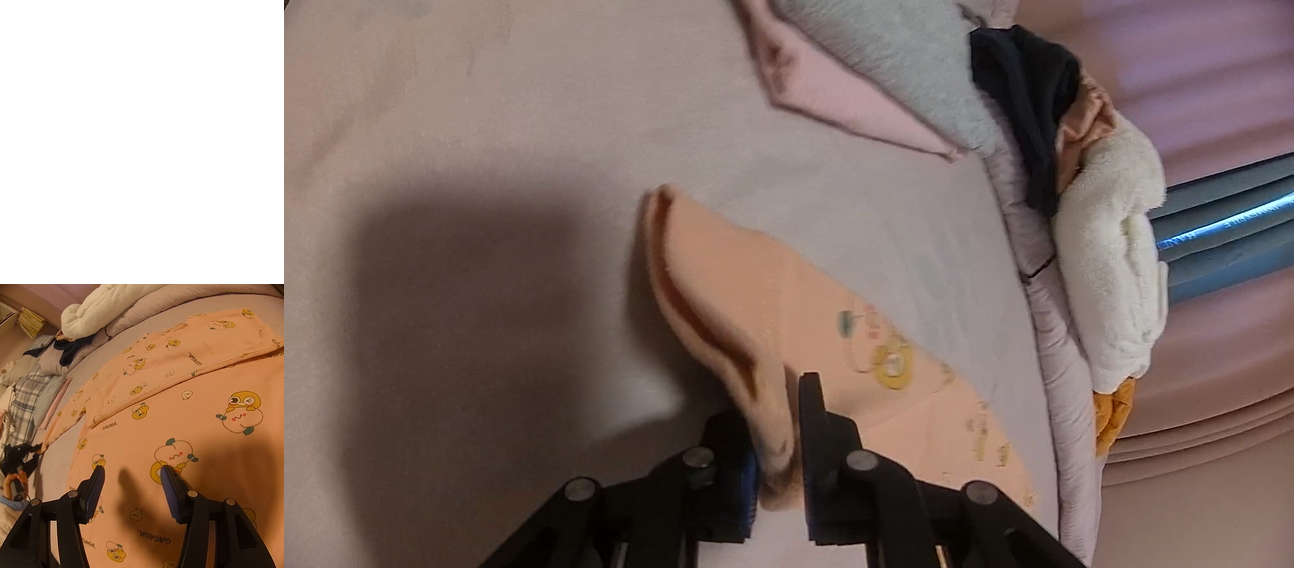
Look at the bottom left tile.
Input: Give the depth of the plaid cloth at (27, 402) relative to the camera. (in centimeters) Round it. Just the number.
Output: 56
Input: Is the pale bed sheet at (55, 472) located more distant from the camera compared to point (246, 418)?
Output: yes
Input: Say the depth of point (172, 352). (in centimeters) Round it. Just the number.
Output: 18
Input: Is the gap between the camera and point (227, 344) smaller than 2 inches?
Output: no
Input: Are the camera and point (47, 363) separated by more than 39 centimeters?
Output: yes
